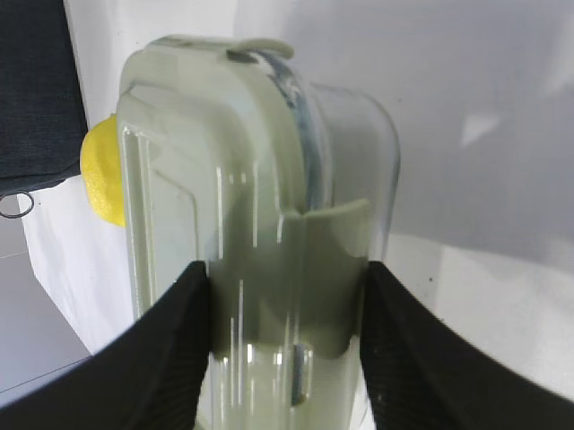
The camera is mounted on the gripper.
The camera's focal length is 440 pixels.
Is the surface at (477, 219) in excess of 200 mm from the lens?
no
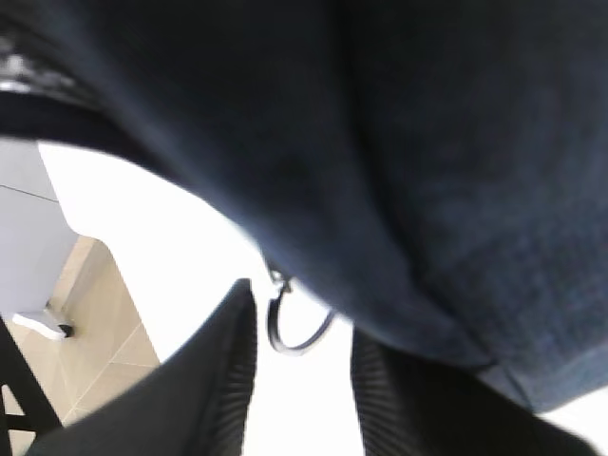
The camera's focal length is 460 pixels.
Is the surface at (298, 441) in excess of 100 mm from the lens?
yes
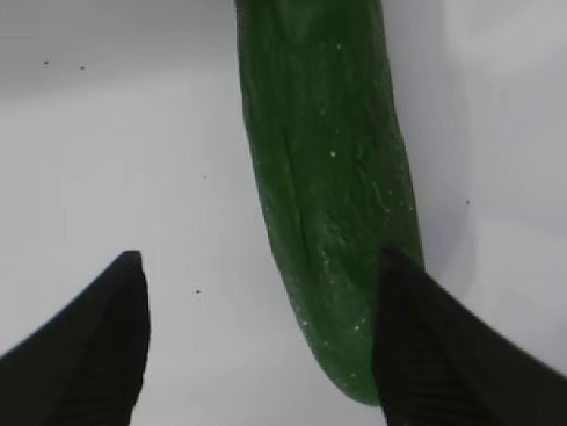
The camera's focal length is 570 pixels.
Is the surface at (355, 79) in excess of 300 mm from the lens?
no
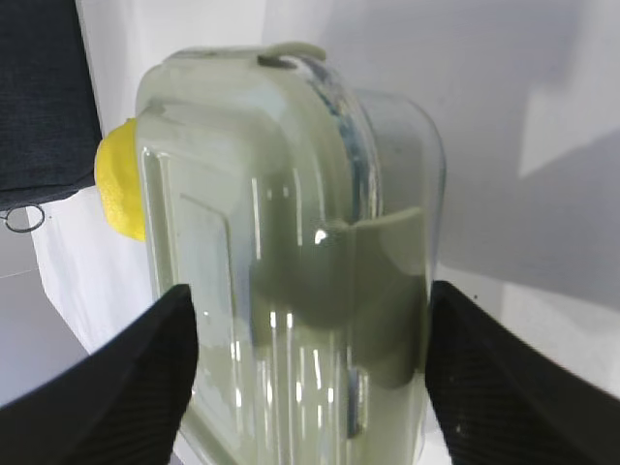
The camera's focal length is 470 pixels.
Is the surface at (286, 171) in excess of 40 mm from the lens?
yes
